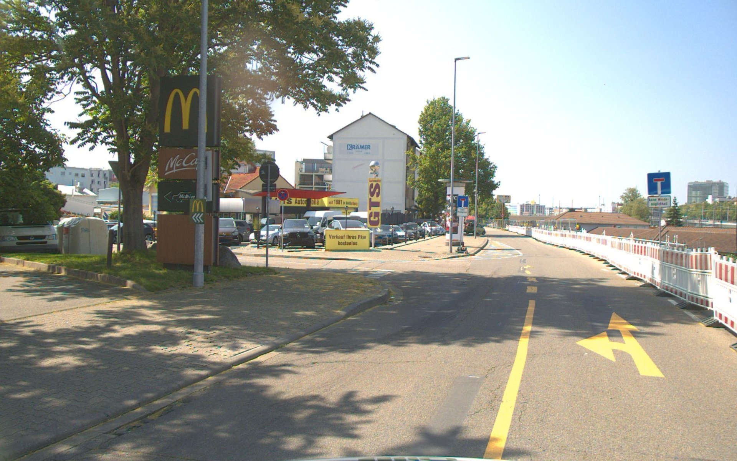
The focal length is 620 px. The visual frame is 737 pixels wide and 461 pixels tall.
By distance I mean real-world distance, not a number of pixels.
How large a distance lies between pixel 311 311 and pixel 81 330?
381 cm

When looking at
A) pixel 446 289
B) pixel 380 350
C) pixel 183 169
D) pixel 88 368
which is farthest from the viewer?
pixel 446 289

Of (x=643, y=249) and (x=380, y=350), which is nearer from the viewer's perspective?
(x=380, y=350)

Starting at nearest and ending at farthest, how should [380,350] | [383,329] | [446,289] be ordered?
1. [380,350]
2. [383,329]
3. [446,289]

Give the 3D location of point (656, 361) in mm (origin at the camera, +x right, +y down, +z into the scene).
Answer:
(3322, 1511, 7288)

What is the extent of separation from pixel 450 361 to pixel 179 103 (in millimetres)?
9849

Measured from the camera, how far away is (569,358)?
7439 millimetres

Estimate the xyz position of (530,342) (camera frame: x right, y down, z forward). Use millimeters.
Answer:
(2148, 1516, 8519)

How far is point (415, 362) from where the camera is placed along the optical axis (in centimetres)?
725

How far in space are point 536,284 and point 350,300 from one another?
6185 millimetres

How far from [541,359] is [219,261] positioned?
9.04m

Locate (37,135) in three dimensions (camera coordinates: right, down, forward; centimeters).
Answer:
(-1187, -307, 2183)

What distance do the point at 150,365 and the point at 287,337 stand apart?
241 centimetres

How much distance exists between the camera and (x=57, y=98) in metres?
14.6

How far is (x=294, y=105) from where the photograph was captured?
59.6 feet

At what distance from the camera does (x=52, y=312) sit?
9267mm

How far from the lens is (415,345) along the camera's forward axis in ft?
27.5

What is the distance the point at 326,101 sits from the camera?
17.1 meters

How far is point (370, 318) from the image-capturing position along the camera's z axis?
10778 millimetres

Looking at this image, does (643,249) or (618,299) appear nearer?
(618,299)

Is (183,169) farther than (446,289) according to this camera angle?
No

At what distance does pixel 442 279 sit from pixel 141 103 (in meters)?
9.23

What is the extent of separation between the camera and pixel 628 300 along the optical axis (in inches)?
508
